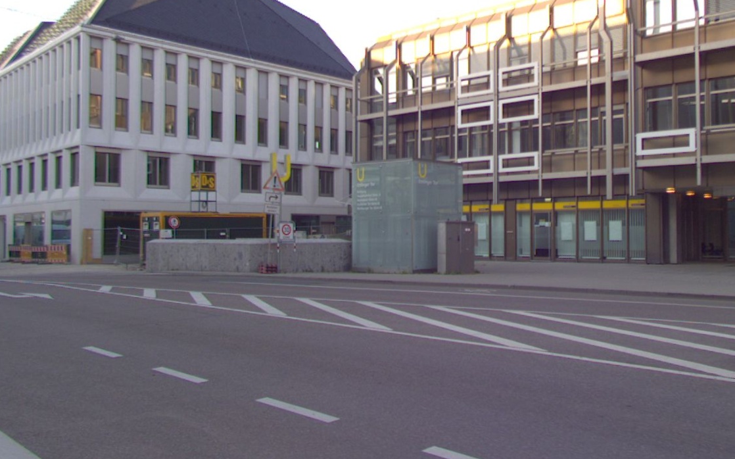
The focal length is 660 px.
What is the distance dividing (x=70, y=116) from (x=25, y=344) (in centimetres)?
3429

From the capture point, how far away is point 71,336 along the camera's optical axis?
9.75 m

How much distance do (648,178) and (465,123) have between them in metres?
11.6

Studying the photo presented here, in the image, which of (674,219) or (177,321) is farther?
(674,219)

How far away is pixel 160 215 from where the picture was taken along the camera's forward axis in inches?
1650

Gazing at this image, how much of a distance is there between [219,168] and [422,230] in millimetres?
24021

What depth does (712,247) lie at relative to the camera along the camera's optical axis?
32418 millimetres

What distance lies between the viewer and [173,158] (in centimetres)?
4262

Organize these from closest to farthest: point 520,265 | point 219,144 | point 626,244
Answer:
point 626,244
point 520,265
point 219,144

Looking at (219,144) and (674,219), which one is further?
(219,144)

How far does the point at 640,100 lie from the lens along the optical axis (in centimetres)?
2494

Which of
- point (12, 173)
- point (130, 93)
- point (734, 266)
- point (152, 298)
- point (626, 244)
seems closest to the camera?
point (152, 298)

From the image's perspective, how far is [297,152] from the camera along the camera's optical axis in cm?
4867

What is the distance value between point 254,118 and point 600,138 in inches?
1000

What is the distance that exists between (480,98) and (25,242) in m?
32.1

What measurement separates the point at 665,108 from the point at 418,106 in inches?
514

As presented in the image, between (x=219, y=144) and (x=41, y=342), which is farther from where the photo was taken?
(x=219, y=144)

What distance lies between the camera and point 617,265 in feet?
92.6

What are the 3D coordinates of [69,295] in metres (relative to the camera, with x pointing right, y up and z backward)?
(-6.82, -1.47, -16.31)

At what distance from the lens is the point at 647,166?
23.7 metres

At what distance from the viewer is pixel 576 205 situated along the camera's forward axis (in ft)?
98.0

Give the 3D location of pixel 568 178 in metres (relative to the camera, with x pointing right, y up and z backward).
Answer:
(9.13, 2.24, -28.89)

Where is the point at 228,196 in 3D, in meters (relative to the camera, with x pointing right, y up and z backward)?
(-8.99, 2.18, -44.83)
